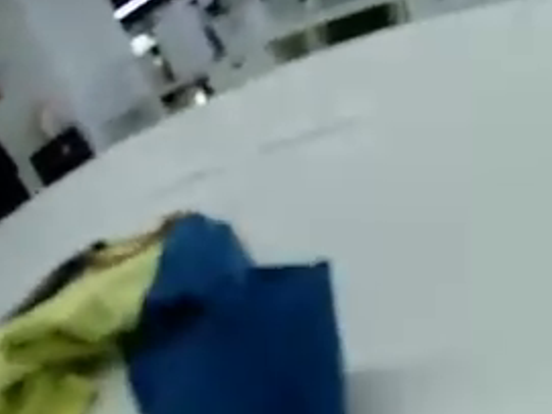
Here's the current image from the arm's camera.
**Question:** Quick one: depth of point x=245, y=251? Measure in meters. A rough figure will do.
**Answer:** 0.31 m

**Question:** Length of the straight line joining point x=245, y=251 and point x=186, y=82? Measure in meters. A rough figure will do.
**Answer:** 2.45 m

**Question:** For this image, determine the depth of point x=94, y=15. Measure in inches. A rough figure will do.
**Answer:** 118 in

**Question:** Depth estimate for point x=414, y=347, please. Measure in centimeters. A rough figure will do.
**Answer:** 17 cm

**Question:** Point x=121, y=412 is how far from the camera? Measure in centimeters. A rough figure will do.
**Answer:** 22 cm

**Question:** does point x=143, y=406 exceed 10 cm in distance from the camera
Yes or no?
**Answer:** yes

